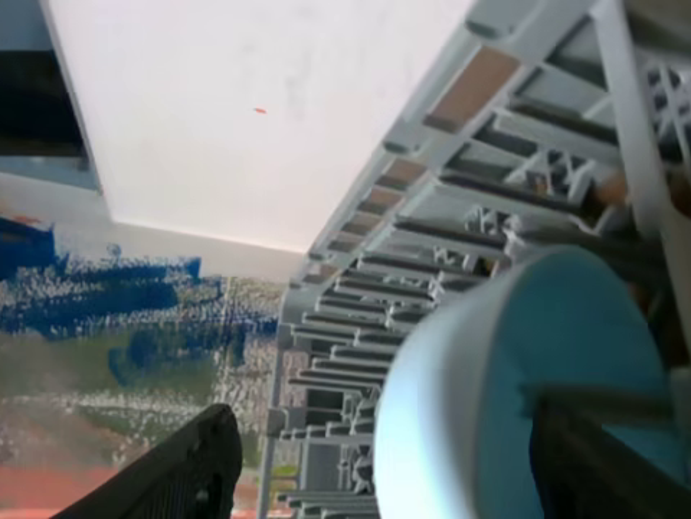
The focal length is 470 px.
Operator: Estimate how far from the lens the surface at column 141, row 38 is. Use centimeters. Tell me briefly.
Robot: Around 42.9 centimeters.
Operator: I need to know which of the surface at column 22, row 159 and the surface at column 354, row 139 is farther from the camera. Answer in a sentence.
Robot: The farther one is the surface at column 22, row 159.
Operator: Report the depth value at the surface at column 282, row 257. Use centimeters. Answer in a sentence.
Robot: It's about 83.6 centimeters away.
Operator: How far is the surface at column 255, row 88 from where the picture was taken in centimeters? Tell me briefly.
Robot: 47.4 centimeters or so.
Operator: Please verify whether the lens is less than 22 centimeters from the surface at column 687, row 105. Answer yes or no.
Robot: yes
